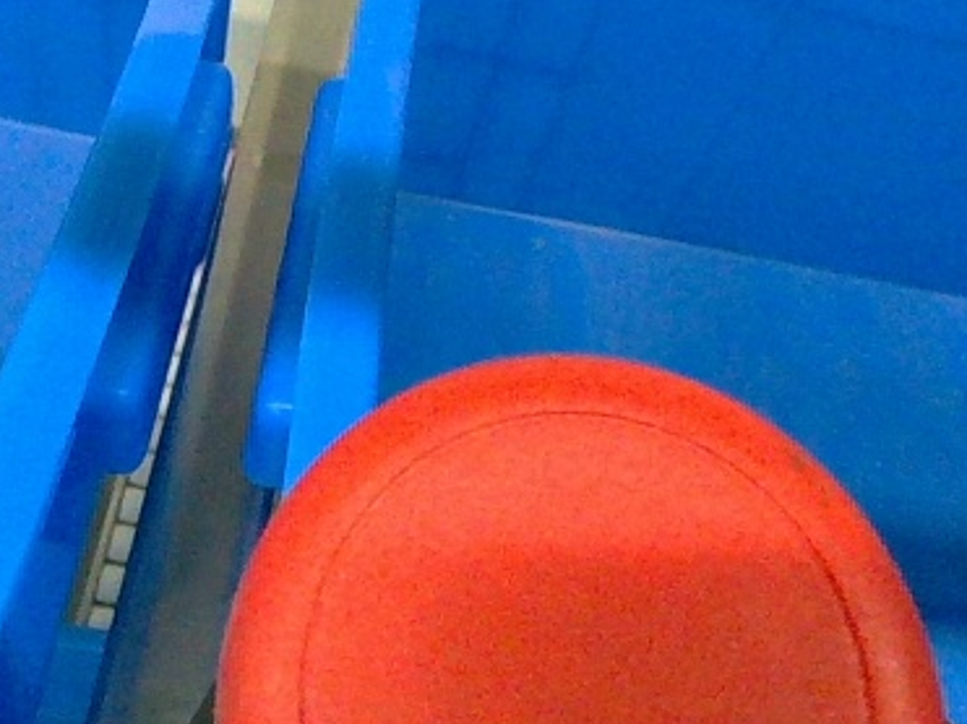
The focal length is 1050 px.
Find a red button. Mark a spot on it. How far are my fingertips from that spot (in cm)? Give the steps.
Where the fingertips would meet: pixel (511, 503), depth ≈ 10.0 cm
Red button: pixel (569, 623), depth ≈ 6.6 cm
Ahead = object depth - fingertip depth = 6.6 - 10.0 = -3.4 cm
Right of the fingertips ≈ 0.1 cm
Down from the fingertips ≈ 0.0 cm
Straight-line distance = sqrt(ahead^2 + right^2 + down^2) = sqrt((-3.4)^2 + 0.1^2 + 0.0^2) = 3.4 cm
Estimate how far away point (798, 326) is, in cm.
44.1
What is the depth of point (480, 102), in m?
0.40
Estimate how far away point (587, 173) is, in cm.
42.3
